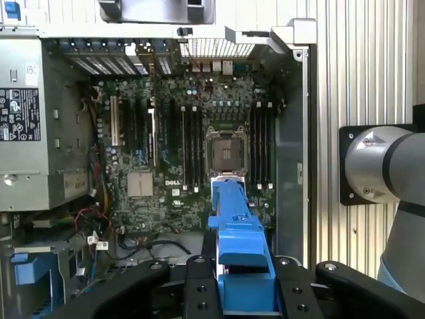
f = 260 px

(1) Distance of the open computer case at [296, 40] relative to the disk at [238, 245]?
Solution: 0.308m
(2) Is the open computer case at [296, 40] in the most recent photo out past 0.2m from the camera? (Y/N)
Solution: Y
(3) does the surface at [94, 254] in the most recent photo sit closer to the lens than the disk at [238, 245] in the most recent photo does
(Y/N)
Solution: N
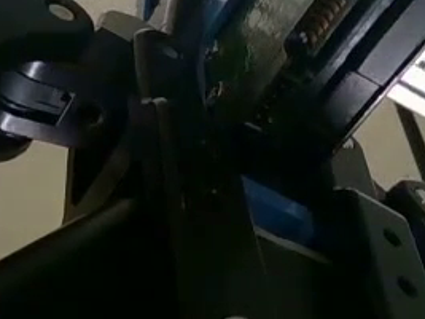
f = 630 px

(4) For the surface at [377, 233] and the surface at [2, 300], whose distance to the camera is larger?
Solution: the surface at [377, 233]
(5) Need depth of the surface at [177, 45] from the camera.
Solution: 0.117m
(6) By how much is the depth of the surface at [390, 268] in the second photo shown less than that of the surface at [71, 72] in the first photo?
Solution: 0.293m
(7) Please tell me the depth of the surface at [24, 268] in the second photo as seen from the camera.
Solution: 0.069m
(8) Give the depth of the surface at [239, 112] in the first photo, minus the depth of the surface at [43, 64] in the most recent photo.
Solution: 0.381m
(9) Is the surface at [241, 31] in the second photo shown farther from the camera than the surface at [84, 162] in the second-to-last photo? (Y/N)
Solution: N
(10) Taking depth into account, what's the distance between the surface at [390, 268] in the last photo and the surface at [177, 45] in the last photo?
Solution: 0.055m
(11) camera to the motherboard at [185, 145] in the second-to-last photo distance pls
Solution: 0.472m
